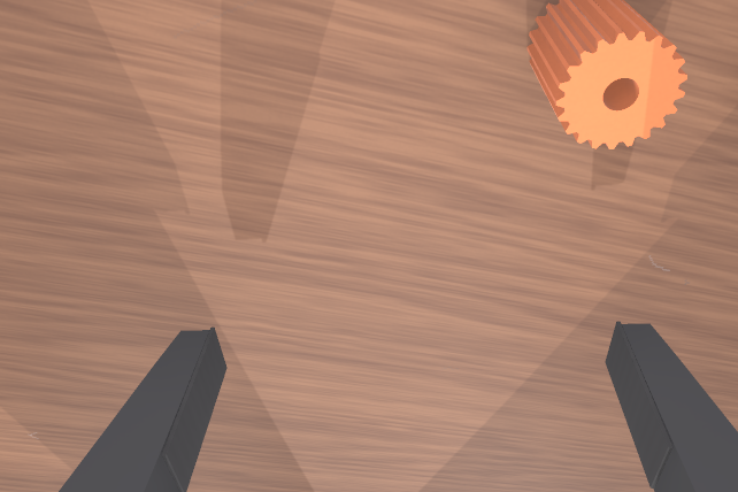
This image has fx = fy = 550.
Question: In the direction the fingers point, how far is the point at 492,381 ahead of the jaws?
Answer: Approximately 20mm.

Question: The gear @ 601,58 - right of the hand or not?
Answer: Yep.

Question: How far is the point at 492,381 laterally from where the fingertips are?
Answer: 25mm to the right.

